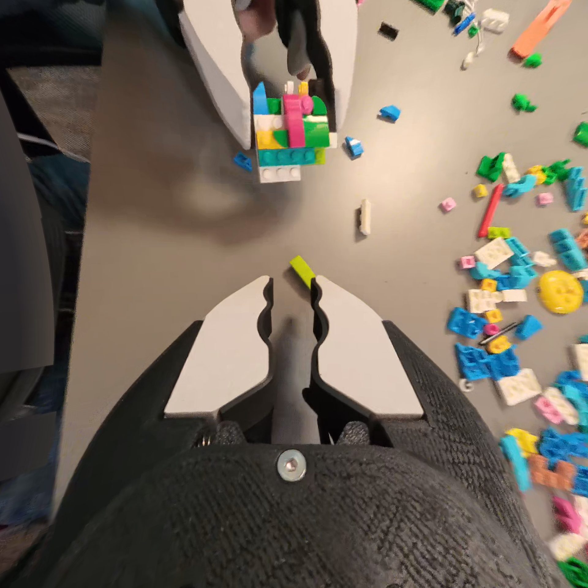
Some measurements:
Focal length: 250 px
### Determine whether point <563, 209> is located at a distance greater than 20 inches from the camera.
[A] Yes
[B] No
[B]

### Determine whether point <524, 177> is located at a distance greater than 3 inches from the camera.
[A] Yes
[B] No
[A]

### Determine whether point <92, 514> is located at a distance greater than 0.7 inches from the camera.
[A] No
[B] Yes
[B]

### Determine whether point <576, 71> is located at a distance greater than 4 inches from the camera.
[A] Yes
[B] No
[A]

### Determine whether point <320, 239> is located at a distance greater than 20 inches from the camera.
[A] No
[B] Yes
[A]

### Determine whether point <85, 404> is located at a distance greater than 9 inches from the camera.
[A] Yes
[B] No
[B]

